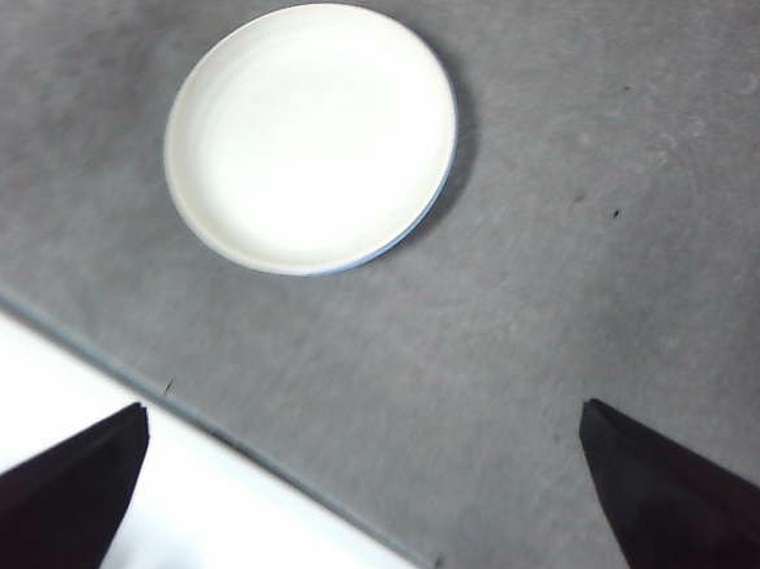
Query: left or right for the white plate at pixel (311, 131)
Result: left
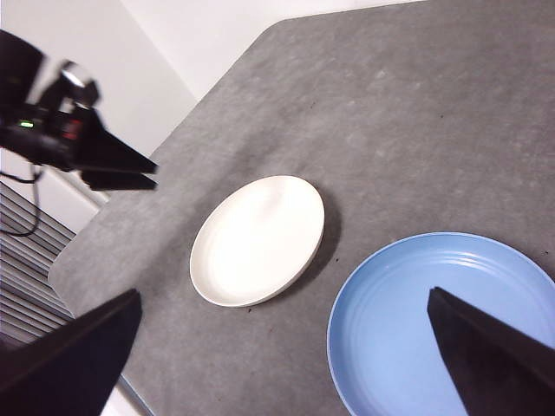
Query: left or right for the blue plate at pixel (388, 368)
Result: right
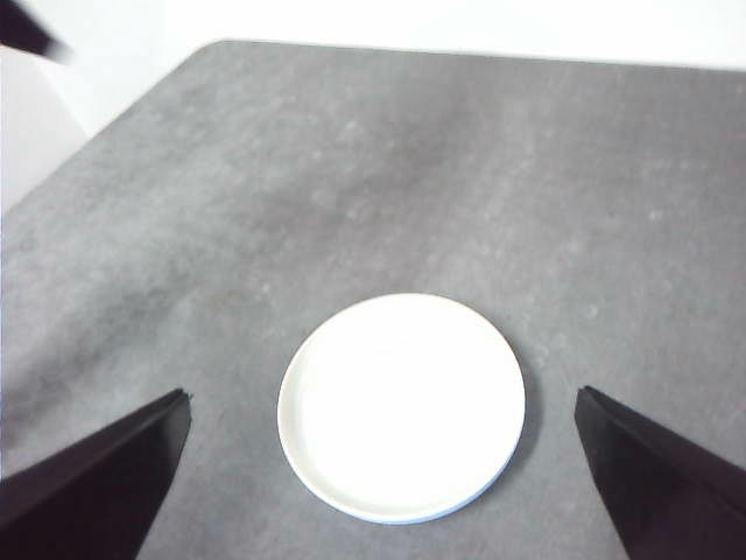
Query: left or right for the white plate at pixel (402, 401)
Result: right
